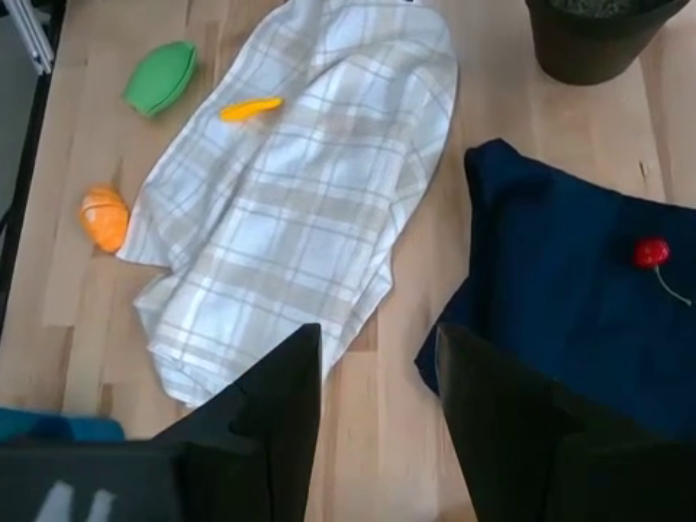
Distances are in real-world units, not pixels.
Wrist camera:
As the crow flies, the point at <402, 313> to the point at <589, 263> is 6in.
In the real scene, the point at <284, 271> and the point at <638, 241> are separated by 11in, point to point.
The distance from the camera to the point at <284, 271> comes out to 16in.
